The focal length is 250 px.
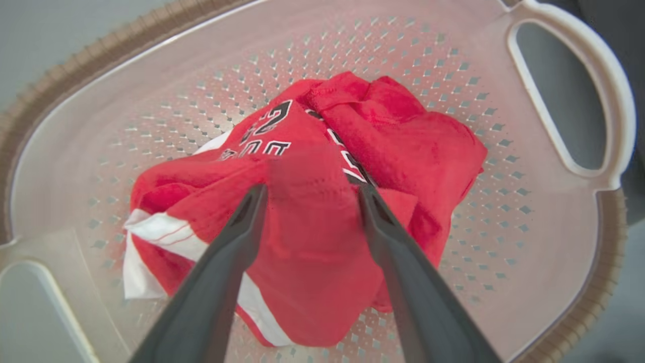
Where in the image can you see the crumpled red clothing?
[312,251]

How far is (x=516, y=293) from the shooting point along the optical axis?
0.15 metres

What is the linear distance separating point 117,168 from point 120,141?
21 millimetres

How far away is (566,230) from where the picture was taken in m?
0.14

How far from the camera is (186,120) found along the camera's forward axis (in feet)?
0.57

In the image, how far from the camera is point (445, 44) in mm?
164

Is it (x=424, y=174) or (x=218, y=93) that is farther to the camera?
(x=218, y=93)

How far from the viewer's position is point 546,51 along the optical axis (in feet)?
0.97

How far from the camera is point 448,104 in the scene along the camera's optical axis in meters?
0.19

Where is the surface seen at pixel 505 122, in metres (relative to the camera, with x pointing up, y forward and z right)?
(0.035, 0.161, 0.123)

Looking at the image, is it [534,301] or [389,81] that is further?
[389,81]

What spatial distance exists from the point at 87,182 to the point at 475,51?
0.816 feet

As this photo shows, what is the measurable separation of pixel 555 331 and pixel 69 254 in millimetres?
261

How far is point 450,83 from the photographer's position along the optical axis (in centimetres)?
18.1

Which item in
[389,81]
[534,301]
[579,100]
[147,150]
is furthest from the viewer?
[579,100]

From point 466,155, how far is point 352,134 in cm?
8.0

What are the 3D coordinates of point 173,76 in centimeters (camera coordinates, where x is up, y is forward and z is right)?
(5.4, 13.4, -8.2)

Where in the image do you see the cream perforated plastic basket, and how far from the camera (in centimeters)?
[151, 116], 15.0 centimeters

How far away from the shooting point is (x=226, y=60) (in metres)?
0.14
